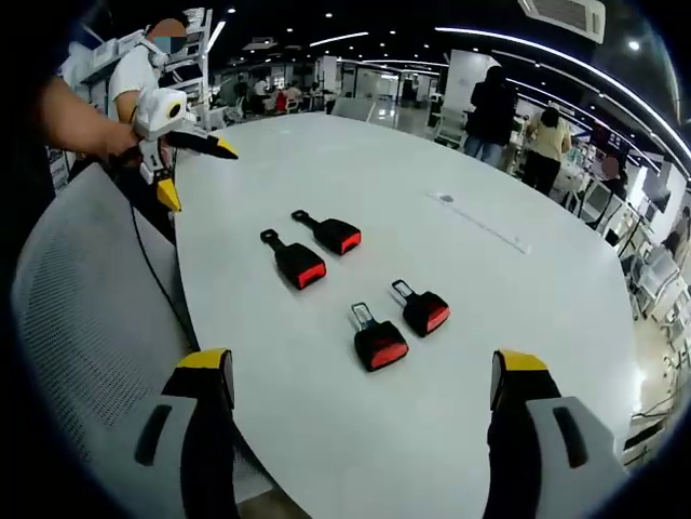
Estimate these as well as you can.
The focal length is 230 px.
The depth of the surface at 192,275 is 32 cm.
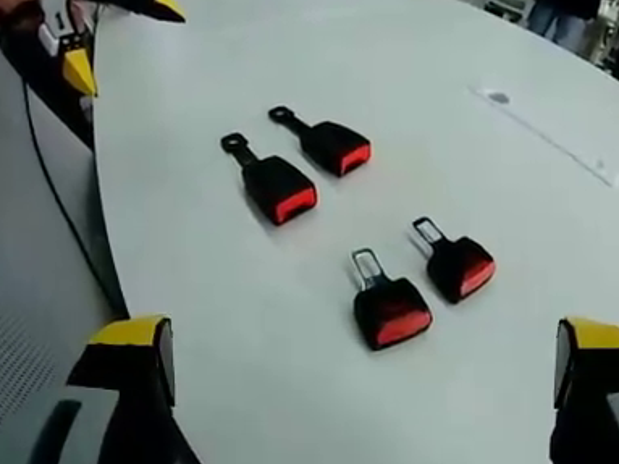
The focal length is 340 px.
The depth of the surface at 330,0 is 88 cm.
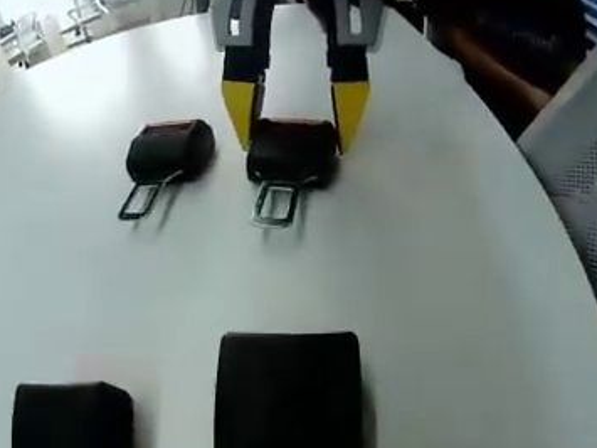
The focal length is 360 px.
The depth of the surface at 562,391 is 12 cm.
